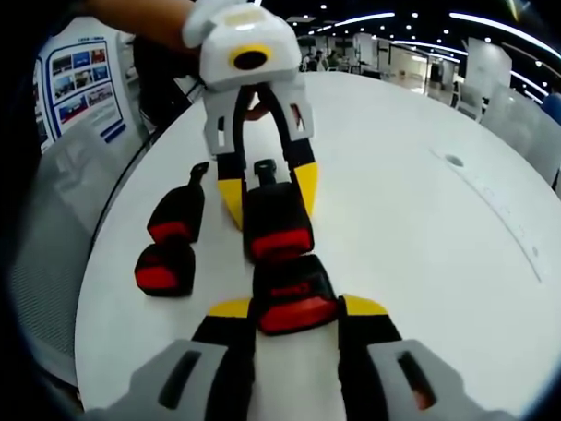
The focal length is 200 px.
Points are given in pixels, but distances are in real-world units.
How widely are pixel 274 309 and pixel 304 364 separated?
4.4 centimetres

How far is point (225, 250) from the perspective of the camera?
0.16 m

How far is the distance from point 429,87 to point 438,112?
5.59 m

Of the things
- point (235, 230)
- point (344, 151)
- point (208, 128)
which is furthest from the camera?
point (344, 151)

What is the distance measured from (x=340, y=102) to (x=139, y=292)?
0.59 m

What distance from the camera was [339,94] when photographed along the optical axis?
551mm

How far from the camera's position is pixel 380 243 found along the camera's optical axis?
0.481ft

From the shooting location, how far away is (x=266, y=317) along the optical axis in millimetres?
96

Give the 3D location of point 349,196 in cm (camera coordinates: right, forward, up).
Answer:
(7.1, 19.2, 1.5)

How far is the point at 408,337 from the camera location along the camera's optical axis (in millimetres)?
88

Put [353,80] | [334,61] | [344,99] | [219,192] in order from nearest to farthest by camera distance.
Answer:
[219,192] → [344,99] → [353,80] → [334,61]

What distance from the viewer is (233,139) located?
151 mm

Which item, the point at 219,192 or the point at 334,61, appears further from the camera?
the point at 334,61

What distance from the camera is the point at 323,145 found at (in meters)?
0.28

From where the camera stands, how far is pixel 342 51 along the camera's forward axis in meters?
4.12

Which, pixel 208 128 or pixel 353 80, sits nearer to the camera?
pixel 208 128

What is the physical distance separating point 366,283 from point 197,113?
72.9 cm

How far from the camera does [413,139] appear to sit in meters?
0.28

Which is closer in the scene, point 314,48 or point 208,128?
point 208,128

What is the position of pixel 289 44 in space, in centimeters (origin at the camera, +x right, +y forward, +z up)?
(0.4, 8.9, 10.4)

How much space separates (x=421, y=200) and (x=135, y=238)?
335 mm

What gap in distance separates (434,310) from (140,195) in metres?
0.39

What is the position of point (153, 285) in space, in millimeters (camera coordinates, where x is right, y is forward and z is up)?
(-99, 119, -57)
